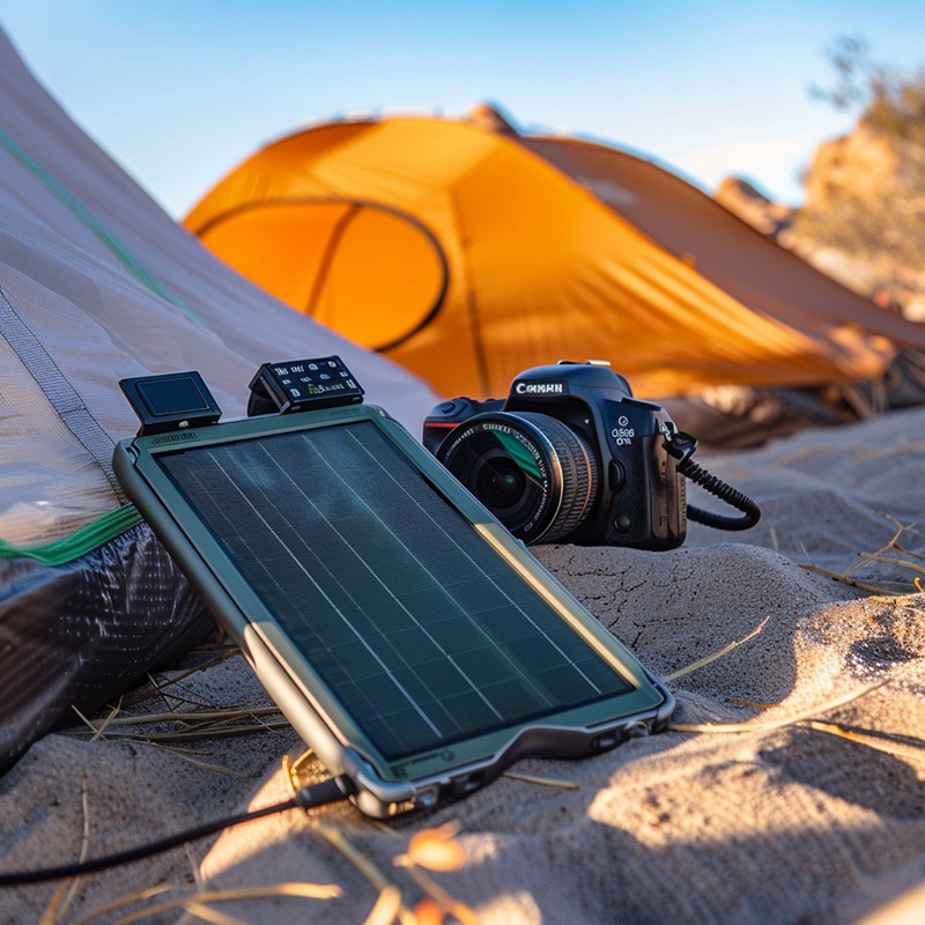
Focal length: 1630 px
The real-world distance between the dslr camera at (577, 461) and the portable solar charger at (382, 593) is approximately 18.4 cm.
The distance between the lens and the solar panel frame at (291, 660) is 65.3 cm.
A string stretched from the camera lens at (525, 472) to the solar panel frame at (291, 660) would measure 23.6 cm.
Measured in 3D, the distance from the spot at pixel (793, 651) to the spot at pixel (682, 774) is 14.3 cm.
